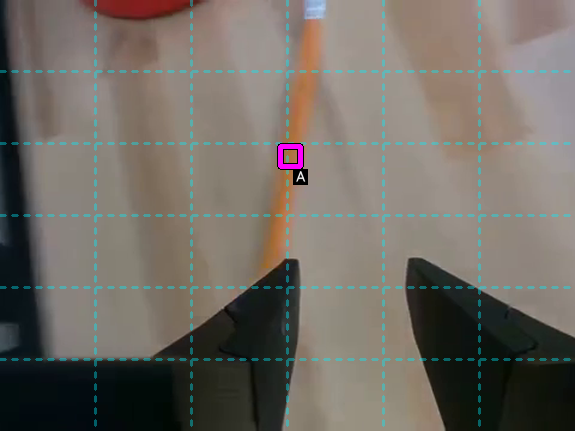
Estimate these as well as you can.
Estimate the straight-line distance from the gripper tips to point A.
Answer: 10.9 cm
